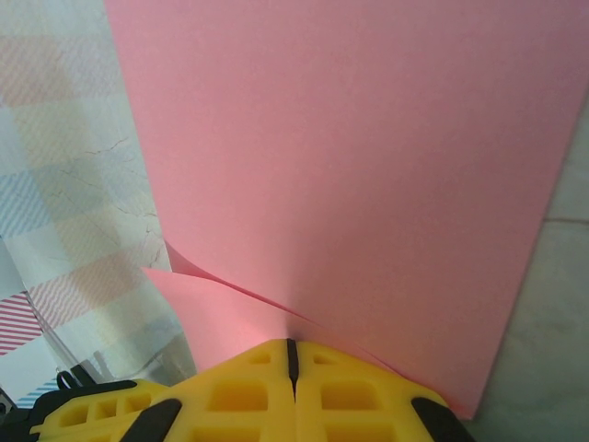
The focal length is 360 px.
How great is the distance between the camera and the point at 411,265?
61 millimetres

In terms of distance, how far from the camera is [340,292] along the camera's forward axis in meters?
0.075

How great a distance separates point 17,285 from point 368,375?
620mm

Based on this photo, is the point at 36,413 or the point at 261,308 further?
the point at 36,413

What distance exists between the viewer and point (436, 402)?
6.1 cm

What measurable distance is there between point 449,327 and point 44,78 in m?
0.172

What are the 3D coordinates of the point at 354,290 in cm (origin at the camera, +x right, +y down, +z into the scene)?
(1.3, 1.4, 7.2)

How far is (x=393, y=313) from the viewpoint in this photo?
0.068m

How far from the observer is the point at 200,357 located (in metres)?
0.144

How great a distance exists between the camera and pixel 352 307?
2.91 inches

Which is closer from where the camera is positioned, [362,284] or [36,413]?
[362,284]

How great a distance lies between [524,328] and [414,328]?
1.8 centimetres

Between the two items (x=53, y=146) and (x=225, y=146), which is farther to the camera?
(x=53, y=146)

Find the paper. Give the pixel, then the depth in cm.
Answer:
(349, 157), 6.1 cm

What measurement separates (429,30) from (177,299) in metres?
0.120

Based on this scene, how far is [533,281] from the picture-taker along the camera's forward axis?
0.049m

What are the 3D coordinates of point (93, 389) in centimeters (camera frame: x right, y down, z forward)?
(-8.8, 7.5, 16.1)

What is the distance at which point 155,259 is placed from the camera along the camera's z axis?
0.451 feet
